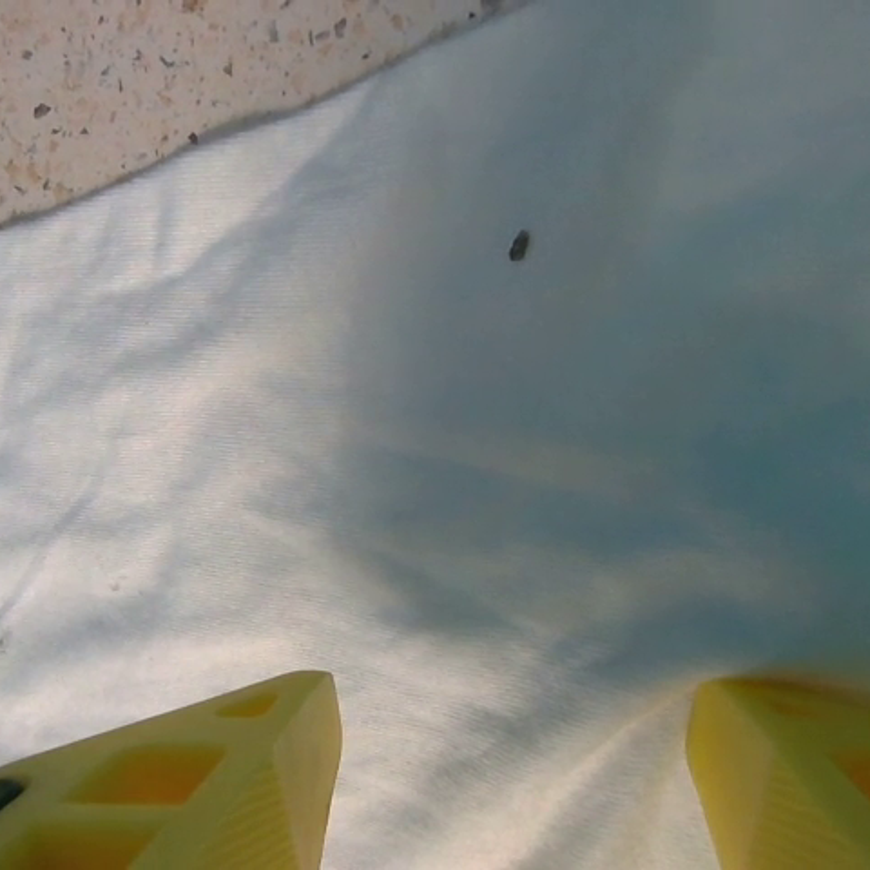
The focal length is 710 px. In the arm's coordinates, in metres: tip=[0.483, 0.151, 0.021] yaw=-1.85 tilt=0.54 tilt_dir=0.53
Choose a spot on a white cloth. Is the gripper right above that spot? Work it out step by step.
White cloth: at (261, 417)
Where the gripper would land: (541, 680)
Offset right in the picture ≈ -0.048 m
Offset up in the picture ≈ 0.036 m
Picture right, in the arm's axes = (cos(yaw), sin(yaw)) = (cos(-1.85), sin(-1.85)) = (-0.276, -0.961)
Picture up, in the arm's axes = (-sin(yaw), cos(yaw)) = (0.961, -0.276)
Move = offset right · picture right + offset up · picture up = -0.048 · (-0.276, -0.961) + 0.036 · (0.961, -0.276) = (0.048, 0.036) m
Goal = tip + move = (0.483, 0.151) + (0.048, 0.036) = (0.531, 0.187) m
Distance to move = √(0.048² + 0.036²) = 0.060 m
Lined up (within 0.02 m)? 0.060 ≥ 0.02, so no
